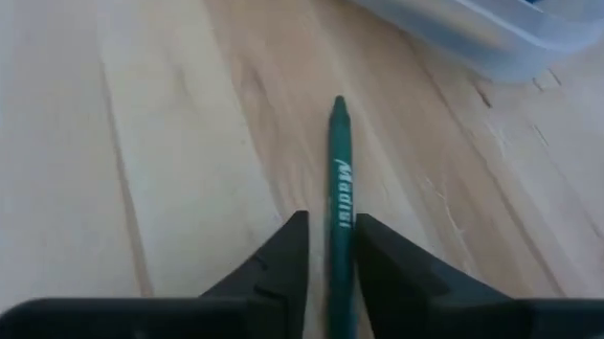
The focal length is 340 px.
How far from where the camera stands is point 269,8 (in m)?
0.114

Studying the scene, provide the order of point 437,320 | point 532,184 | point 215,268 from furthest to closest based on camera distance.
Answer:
point 532,184, point 215,268, point 437,320

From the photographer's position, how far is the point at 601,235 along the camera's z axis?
0.345ft

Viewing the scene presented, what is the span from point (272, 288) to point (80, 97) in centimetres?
7.9

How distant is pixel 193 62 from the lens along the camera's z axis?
10.3 centimetres

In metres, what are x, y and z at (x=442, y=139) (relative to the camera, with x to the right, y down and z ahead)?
(0.045, -0.010, 0.110)

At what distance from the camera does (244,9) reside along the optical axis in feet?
0.373

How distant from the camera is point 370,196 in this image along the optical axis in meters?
0.096

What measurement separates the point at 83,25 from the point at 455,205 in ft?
0.416

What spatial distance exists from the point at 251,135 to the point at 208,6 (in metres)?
0.051

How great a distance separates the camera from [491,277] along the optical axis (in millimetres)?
97

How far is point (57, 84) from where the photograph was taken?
0.096 metres

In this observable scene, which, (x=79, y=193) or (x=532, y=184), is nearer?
(x=79, y=193)

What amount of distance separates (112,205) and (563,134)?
0.142 metres

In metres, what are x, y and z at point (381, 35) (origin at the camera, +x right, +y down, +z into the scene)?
(0.027, -0.045, 0.115)

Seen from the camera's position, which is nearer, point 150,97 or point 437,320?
point 437,320

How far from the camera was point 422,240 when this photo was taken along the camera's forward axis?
98 mm

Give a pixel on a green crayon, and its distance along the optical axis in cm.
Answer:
(337, 193), 9.3 cm
